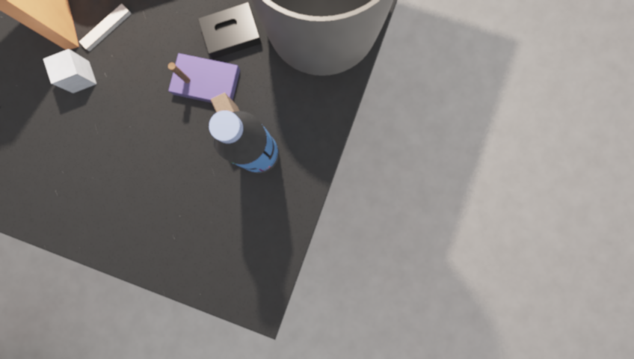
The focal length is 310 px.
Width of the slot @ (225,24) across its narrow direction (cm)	1.3
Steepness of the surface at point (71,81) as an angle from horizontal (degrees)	90
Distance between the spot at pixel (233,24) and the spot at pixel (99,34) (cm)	21.1
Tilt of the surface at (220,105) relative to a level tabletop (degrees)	0
